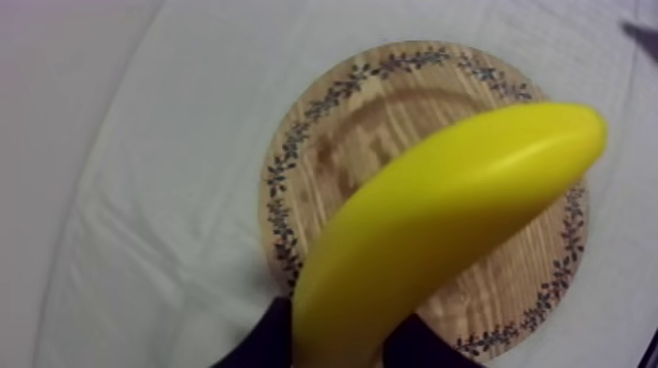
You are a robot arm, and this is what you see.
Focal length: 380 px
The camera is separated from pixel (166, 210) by 36.1 centimetres.
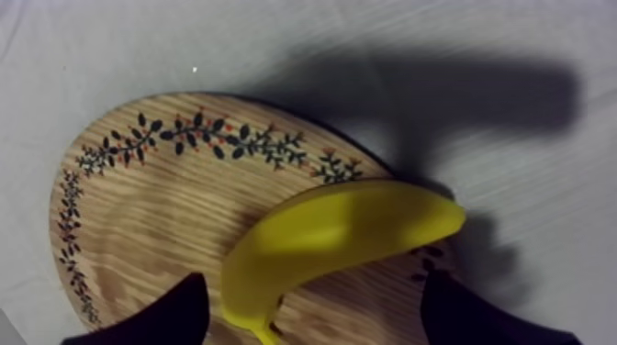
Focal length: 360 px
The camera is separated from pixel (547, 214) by 14.2 centimetres.
